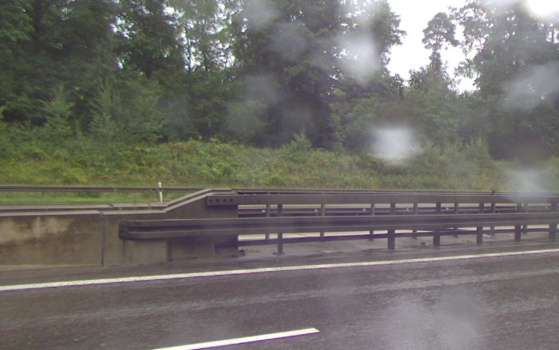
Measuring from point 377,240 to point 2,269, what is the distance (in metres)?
7.34

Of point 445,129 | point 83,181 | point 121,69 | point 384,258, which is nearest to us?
point 384,258

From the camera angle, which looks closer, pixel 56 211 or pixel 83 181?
pixel 56 211

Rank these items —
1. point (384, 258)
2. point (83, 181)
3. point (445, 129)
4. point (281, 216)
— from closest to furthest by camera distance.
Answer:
point (384, 258)
point (281, 216)
point (83, 181)
point (445, 129)

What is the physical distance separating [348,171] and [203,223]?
3197cm

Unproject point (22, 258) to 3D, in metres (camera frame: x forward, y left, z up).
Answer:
(8.96, 3.86, -1.24)

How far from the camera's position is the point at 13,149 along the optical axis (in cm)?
3374

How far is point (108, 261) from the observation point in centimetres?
935

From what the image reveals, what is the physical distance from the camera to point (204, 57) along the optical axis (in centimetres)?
4701

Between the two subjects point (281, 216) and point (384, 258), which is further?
point (281, 216)

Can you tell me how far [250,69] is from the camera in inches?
2131

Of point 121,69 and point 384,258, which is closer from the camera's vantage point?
point 384,258

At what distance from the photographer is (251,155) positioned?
39.1 meters

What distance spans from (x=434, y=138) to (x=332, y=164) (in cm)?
1812

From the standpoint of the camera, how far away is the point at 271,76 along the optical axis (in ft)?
178

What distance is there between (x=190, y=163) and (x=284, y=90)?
52.7 ft

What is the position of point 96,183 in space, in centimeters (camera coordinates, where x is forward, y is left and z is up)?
(3074, 960, -45)

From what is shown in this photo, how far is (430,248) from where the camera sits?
11.1 meters

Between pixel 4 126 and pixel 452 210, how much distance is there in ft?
99.1

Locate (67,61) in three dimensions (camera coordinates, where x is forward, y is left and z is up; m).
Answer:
(50.17, 18.03, 9.46)

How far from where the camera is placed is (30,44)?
152 feet

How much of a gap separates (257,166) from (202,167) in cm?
402

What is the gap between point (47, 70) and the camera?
44.3m
